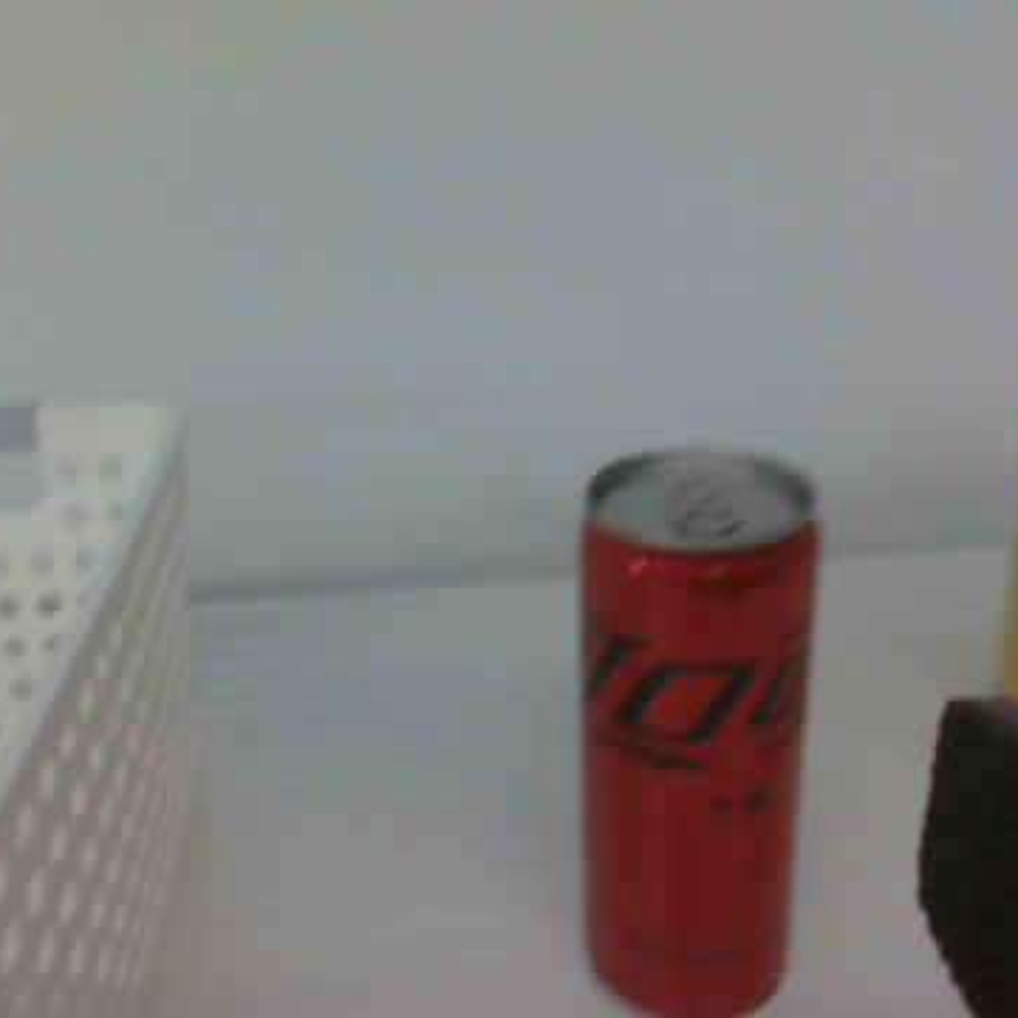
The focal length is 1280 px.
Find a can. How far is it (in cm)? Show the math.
Position in the image: (691, 728)
Opposite edges: (583, 732), (804, 732)
Size in pixels = 804 - 583 = 221 px
Actual size: about 5.3 cm
Distance from the camera = focal length * actual size / size in pixels = 1280 * 5.3 / 221 = 30.7 cm
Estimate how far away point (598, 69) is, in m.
0.523
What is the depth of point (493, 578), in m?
0.632
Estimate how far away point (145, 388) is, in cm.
58.3
